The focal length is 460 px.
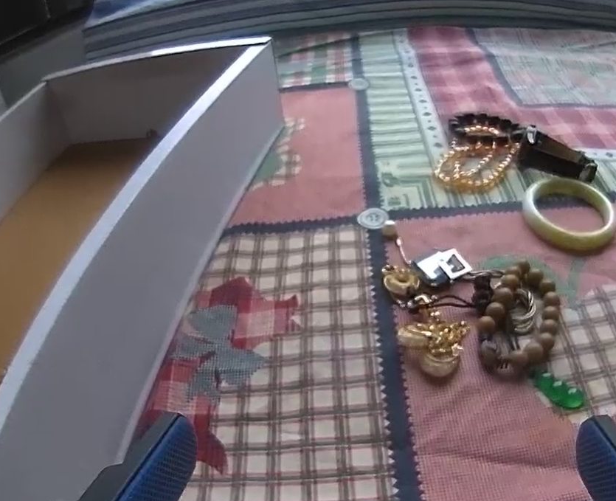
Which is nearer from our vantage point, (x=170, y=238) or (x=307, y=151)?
(x=170, y=238)

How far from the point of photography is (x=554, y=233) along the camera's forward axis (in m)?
0.29

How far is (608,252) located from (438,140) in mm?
193

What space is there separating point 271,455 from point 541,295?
19.3 centimetres

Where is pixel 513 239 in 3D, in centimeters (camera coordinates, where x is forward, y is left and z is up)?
(30.6, -14.8, 1.0)

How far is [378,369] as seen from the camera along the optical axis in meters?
0.25

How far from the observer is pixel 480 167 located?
0.37 meters

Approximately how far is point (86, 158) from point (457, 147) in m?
0.42

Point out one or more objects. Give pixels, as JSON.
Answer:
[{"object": "jade bangle", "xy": [569, 213]}]

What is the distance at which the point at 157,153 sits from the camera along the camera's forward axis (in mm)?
274

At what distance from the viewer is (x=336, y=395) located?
0.798 ft

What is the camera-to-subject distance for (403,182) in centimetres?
37.0

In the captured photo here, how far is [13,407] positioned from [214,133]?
0.768 ft

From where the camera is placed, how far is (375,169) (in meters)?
0.39

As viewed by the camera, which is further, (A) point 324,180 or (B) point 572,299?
(A) point 324,180

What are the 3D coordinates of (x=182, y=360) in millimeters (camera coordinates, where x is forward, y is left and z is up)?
(271, 80, -66)

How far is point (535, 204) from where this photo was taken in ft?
1.08

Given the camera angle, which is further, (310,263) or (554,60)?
(554,60)
